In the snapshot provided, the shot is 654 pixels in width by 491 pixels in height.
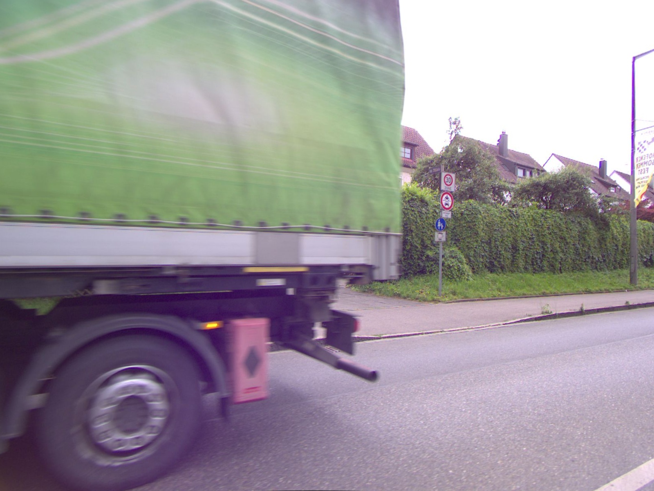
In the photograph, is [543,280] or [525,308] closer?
[525,308]

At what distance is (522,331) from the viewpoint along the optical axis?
8.70m

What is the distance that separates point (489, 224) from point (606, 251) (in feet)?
33.2

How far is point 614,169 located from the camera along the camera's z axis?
5685 cm

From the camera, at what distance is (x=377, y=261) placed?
11.8 ft

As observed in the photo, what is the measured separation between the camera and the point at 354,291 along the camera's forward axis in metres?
4.10

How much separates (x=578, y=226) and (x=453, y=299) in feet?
40.5

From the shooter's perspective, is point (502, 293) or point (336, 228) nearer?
point (336, 228)

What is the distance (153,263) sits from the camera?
2.55 m

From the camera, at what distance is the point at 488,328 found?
907 cm

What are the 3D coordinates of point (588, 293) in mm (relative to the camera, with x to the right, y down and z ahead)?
(9883, 1765, 15486)

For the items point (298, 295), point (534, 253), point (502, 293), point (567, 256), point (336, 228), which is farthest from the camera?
point (567, 256)

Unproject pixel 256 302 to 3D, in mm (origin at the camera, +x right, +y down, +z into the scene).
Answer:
(-629, 489, 3546)

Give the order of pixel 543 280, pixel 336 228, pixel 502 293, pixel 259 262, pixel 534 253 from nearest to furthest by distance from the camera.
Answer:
pixel 259 262, pixel 336 228, pixel 502 293, pixel 543 280, pixel 534 253

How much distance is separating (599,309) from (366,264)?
1221 cm

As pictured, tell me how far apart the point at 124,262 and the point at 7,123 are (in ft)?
3.07

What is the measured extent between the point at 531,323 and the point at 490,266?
798 centimetres

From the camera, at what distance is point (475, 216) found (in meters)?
16.6

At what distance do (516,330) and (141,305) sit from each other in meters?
7.68

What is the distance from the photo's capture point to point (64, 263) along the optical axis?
7.31ft

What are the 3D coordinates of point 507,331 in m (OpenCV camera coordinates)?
(3.84, 1.76, 8.68)

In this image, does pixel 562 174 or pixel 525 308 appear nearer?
pixel 525 308

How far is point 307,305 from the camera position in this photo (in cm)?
373
